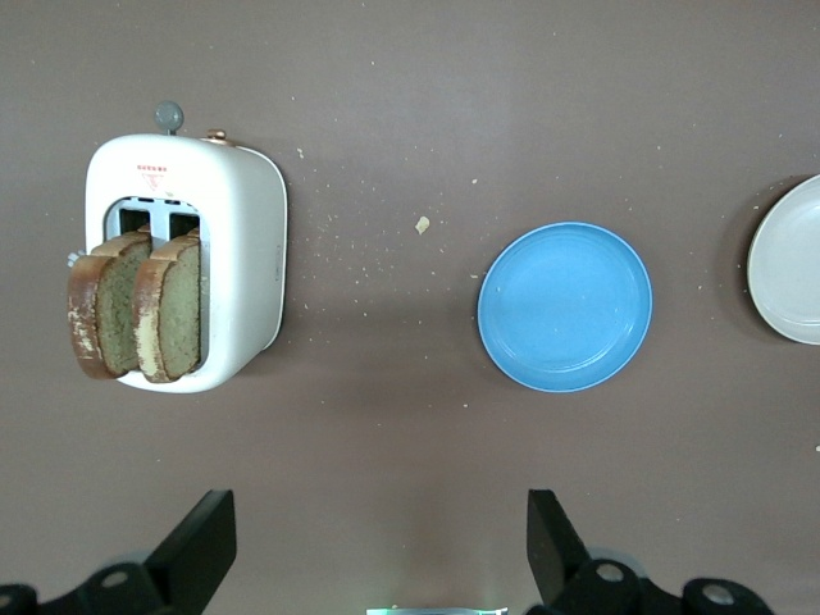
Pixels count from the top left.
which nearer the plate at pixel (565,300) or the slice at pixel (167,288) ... the slice
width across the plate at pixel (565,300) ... 19.8 centimetres
